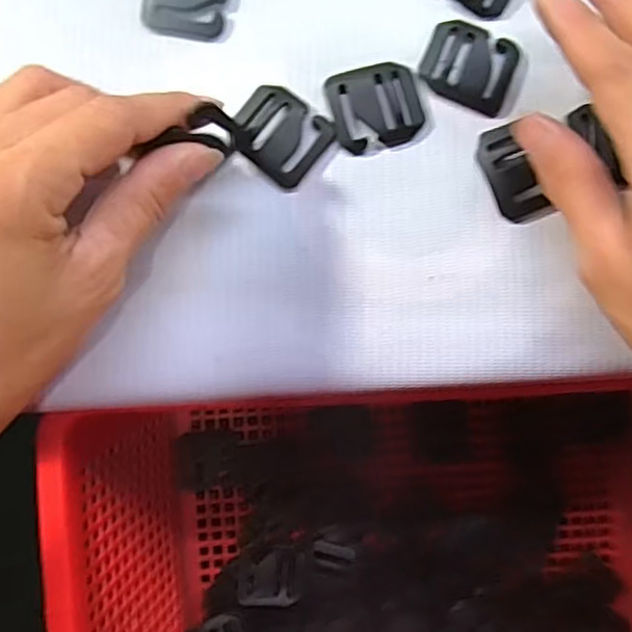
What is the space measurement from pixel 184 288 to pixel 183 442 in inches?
6.17

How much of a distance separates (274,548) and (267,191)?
21.5cm

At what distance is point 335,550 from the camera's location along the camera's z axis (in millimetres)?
390

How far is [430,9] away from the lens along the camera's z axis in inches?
9.96

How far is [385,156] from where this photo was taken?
0.26m

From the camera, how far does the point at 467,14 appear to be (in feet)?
0.83

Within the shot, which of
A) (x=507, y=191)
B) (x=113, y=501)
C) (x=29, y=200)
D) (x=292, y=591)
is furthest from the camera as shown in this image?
(x=292, y=591)

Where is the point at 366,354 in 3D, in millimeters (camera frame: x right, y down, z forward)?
(19, 14, 255)

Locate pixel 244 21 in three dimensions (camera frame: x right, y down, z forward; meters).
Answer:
(-0.028, -0.115, 0.257)

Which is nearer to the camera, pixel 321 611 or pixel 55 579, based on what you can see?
pixel 55 579

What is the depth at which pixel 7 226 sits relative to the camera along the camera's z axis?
0.619ft

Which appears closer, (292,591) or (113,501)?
(113,501)

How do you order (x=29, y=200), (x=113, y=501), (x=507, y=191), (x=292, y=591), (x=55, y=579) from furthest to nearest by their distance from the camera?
(x=292, y=591)
(x=113, y=501)
(x=55, y=579)
(x=507, y=191)
(x=29, y=200)

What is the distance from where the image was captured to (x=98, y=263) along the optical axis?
8.38 inches

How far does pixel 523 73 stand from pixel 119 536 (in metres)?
0.27

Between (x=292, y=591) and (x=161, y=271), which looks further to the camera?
(x=292, y=591)

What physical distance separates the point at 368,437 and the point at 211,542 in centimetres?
10.2

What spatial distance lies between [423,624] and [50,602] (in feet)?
0.63

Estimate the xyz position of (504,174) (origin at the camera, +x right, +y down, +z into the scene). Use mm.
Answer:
(71, -53, 249)

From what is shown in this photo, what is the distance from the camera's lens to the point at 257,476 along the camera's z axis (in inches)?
15.30

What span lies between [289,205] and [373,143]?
0.130 ft

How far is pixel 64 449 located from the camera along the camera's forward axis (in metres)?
0.29

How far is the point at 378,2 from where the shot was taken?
25.5 cm
